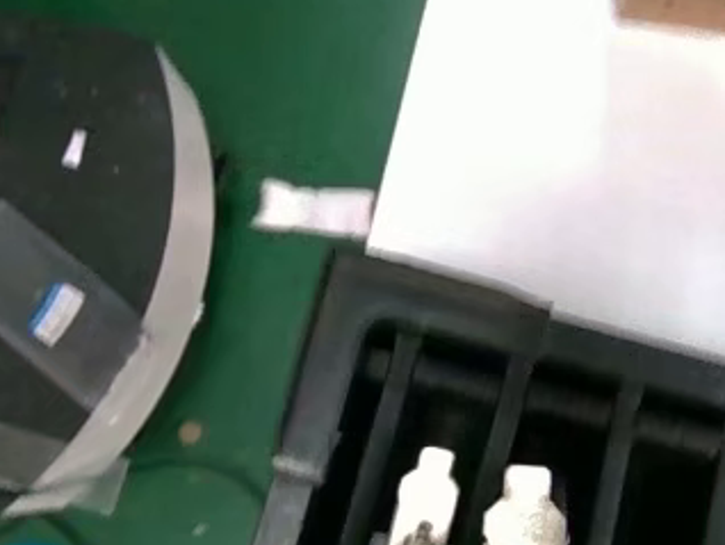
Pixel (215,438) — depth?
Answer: approximately 1144 millimeters
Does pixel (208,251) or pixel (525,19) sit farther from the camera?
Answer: pixel (208,251)
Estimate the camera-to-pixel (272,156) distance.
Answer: approximately 1205 millimeters
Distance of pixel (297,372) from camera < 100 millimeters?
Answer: no
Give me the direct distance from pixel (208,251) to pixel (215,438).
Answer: approximately 238 millimeters
